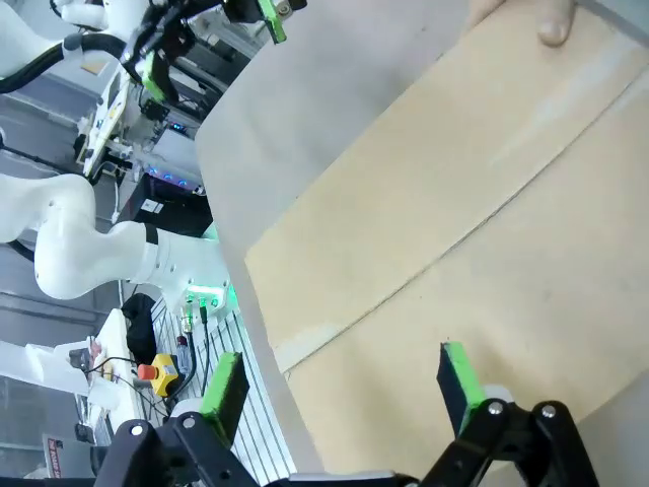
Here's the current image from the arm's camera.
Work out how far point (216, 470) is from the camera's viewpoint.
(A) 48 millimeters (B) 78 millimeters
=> B
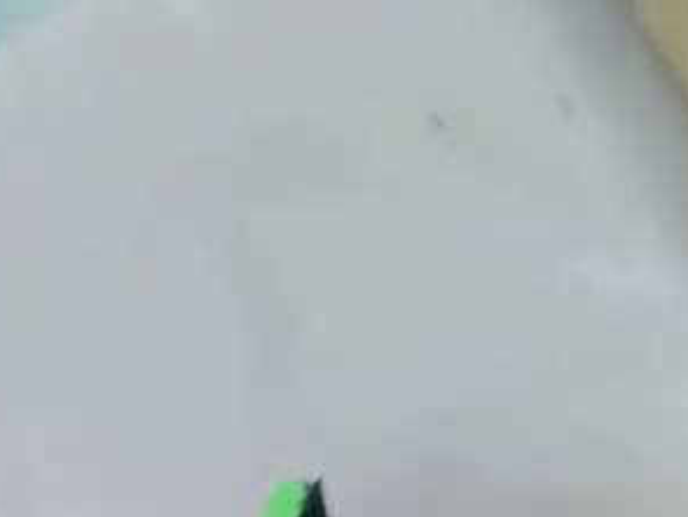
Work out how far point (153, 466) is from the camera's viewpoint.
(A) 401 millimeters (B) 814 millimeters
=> A
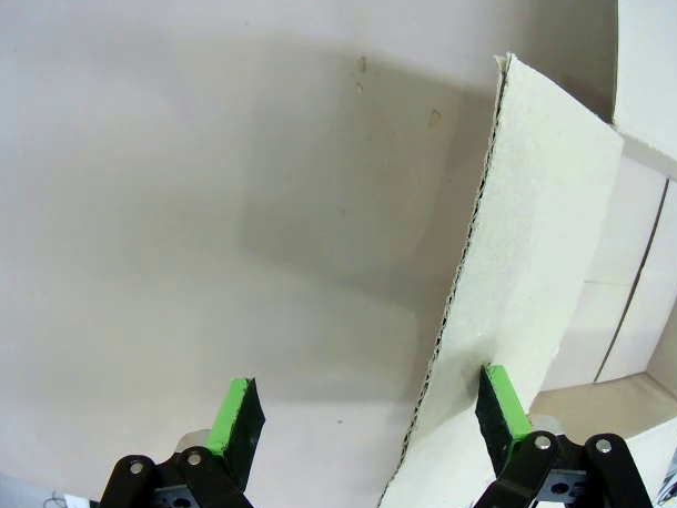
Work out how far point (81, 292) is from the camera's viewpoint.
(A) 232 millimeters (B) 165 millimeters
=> A
